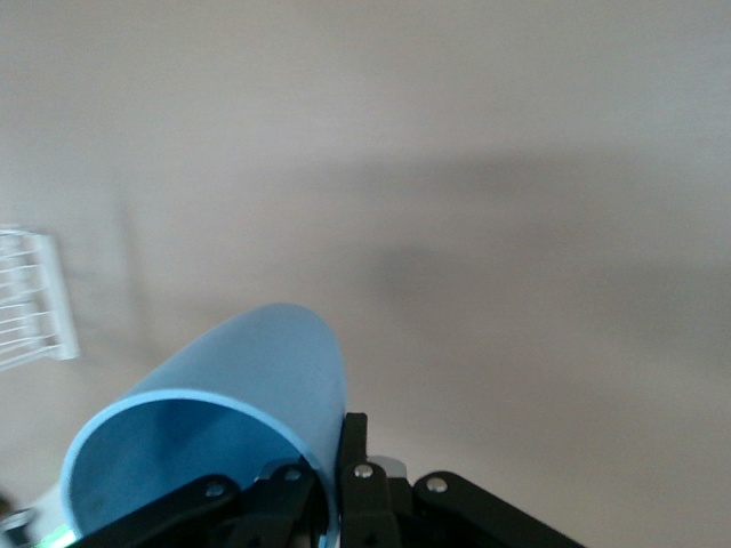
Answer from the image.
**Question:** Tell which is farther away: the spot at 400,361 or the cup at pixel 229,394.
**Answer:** spot at 400,361

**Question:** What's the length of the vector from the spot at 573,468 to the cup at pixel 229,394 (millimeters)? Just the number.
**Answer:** 371

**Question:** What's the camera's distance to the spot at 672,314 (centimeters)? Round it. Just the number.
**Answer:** 32

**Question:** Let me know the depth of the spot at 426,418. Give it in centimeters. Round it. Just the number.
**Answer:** 45

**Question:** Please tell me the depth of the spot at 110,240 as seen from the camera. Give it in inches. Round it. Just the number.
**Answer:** 26

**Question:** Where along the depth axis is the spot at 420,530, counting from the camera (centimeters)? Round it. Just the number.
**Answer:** 11

